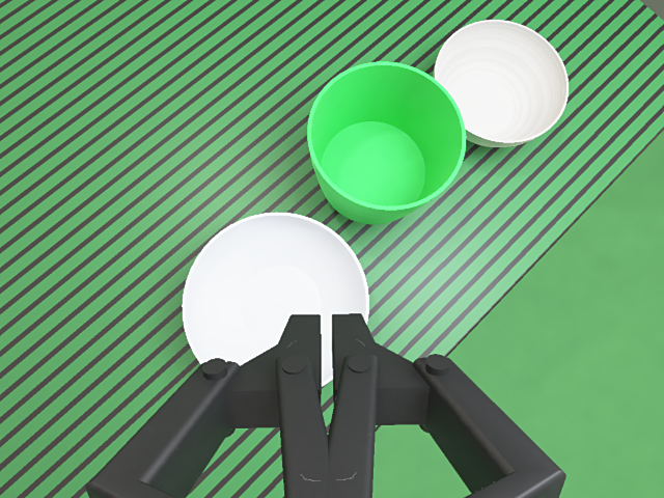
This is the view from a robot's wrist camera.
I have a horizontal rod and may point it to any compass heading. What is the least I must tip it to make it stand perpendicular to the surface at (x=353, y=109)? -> 8 deg
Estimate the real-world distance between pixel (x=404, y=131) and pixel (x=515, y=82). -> 0.12 metres
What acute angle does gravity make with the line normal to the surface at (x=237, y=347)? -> 34 deg
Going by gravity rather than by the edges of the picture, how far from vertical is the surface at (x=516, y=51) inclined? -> 30 deg
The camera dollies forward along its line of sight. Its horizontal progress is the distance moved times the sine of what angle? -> 11 deg
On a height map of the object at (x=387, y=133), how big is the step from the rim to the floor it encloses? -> 0.07 metres
